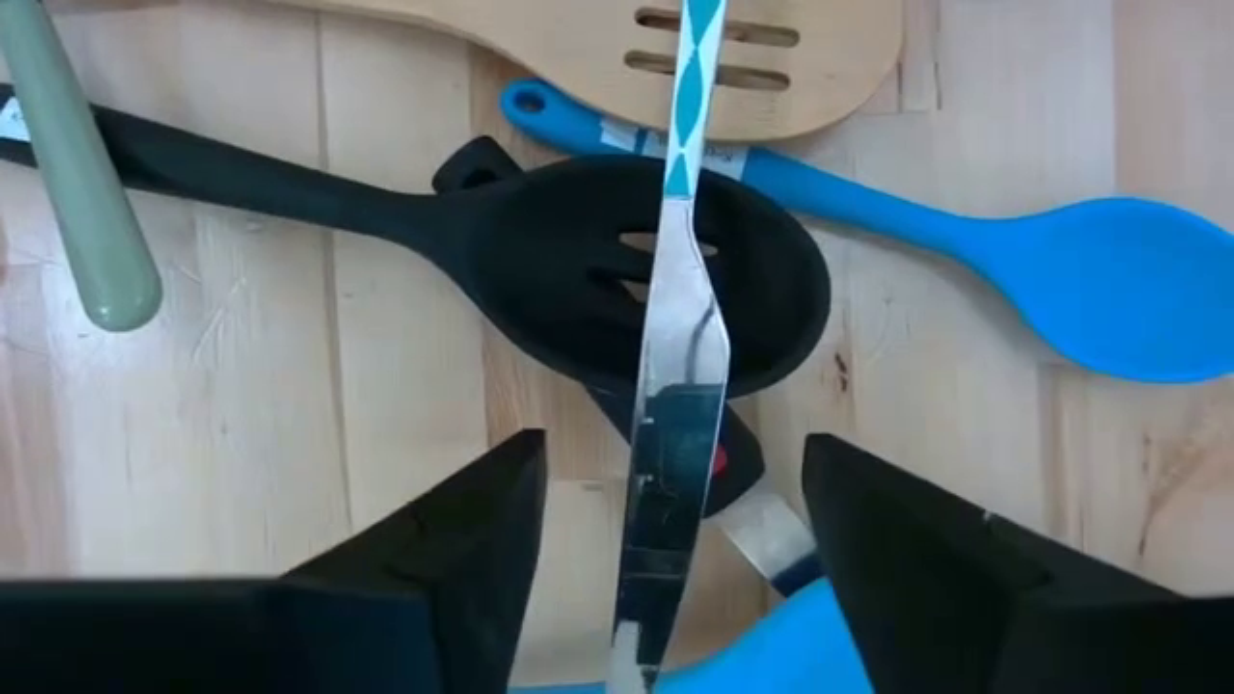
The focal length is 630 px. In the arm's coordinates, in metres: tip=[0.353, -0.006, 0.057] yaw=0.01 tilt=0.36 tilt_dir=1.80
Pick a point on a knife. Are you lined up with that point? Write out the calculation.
Knife: at (664, 417)
Going straight down, the gripper lands at: (678, 442)
Offset right in the image ≈ -0.003 m
Offset up in the image ≈ 0.005 m
Image right, in the arm's axes = (cos(yaw), sin(yaw)) = (cos(0.01), sin(0.01)) = (1.000, 0.010)
Image up, in the arm's axes = (-sin(yaw), cos(yaw)) = (-0.010, 1.000)
Move = offset right * image right + offset up * image up = -0.003 * (1.000, 0.010) + 0.005 * (-0.010, 1.000) = (-0.003, 0.005) m
Goal = tip + move = (0.353, -0.006) + (-0.003, 0.005) = (0.350, -0.001) m
Length of the move = sqrt((-0.003)^2 + 0.005^2) = 0.006 m
Lined up (within 0.02 m)? 0.006 < 0.02, so yes
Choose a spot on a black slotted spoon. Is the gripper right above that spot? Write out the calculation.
Black slotted spoon: at (577, 261)
Going straight down, the gripper lands at: (678, 442)
Offset right in the image ≈ -0.025 m
Offset up in the image ≈ 0.039 m
Image right, in the arm's axes = (cos(yaw), sin(yaw)) = (cos(0.01), sin(0.01)) = (1.000, 0.010)
Image up, in the arm's axes = (-sin(yaw), cos(yaw)) = (-0.010, 1.000)
Move = offset right * image right + offset up * image up = -0.025 * (1.000, 0.010) + 0.039 * (-0.010, 1.000) = (-0.025, 0.039) m
Goal = tip + move = (0.353, -0.006) + (-0.025, 0.039) = (0.328, 0.033) m
Length of the move = sqrt((-0.025)^2 + 0.039^2) = 0.046 m
Lined up (within 0.02 m)? 0.046 >= 0.02, so no
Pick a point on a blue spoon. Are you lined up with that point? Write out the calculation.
Blue spoon: at (1080, 270)
Going straight down, the gripper lands at: (678, 442)
Offset right in the image ≈ 0.100 m
Offset up in the image ≈ 0.038 m
Image right, in the arm's axes = (cos(yaw), sin(yaw)) = (cos(0.01), sin(0.01)) = (1.000, 0.010)
Image up, in the arm's axes = (-sin(yaw), cos(yaw)) = (-0.010, 1.000)
Move = offset right * image right + offset up * image up = 0.100 * (1.000, 0.010) + 0.038 * (-0.010, 1.000) = (0.100, 0.039) m
Goal = tip + move = (0.353, -0.006) + (0.100, 0.039) = (0.453, 0.033) m
Length of the move = sqrt(0.100^2 + 0.039^2) = 0.107 m
Lined up (within 0.02 m)? 0.107 >= 0.02, so no
